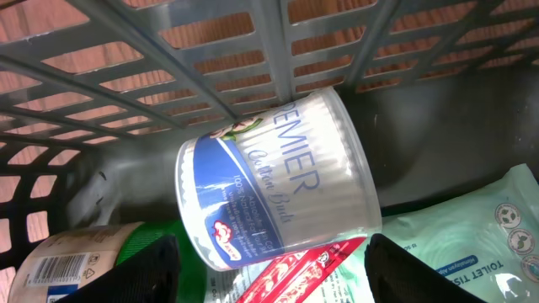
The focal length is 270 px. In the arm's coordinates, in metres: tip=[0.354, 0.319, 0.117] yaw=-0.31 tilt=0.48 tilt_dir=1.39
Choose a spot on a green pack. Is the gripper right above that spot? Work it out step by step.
Green pack: pixel (472, 235)
Where the gripper would land: (272, 231)
Gap right in the picture ≈ 0.114 m
Gap up in the picture ≈ -0.013 m
Picture right, in the arm's axes = (cos(yaw), sin(yaw)) = (cos(-0.31), sin(-0.31)) = (0.952, -0.305)
Picture up, in the arm's axes = (-sin(yaw), cos(yaw)) = (0.305, 0.952)
Move = gap right · picture right + gap up · picture up = 0.114 · (0.952, -0.305) + (-0.013) · (0.305, 0.952) = (0.105, -0.047) m
Goal = tip + move = (0.354, 0.319) + (0.105, -0.047) = (0.459, 0.272) m
Distance to move = √(0.105² + (-0.047)²) = 0.115 m
Lined up (within 0.02 m)? 0.115 ≥ 0.02, so no
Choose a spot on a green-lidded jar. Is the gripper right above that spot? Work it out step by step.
Green-lidded jar: pixel (148, 231)
Where the gripper would land: (272, 231)
Gap right in the picture ≈ -0.070 m
Gap up in the picture ≈ -0.010 m
Picture right, in the arm's axes = (cos(yaw), sin(yaw)) = (cos(-0.31), sin(-0.31)) = (0.952, -0.305)
Picture up, in the arm's axes = (-sin(yaw), cos(yaw)) = (0.305, 0.952)
Move = gap right · picture right + gap up · picture up = -0.070 · (0.952, -0.305) + (-0.010) · (0.305, 0.952) = (-0.070, 0.012) m
Goal = tip + move = (0.354, 0.319) + (-0.070, 0.012) = (0.284, 0.331) m
Distance to move = √((-0.070)² + 0.012²) = 0.071 m
Lined up (within 0.02 m)? 0.071 ≥ 0.02, so no
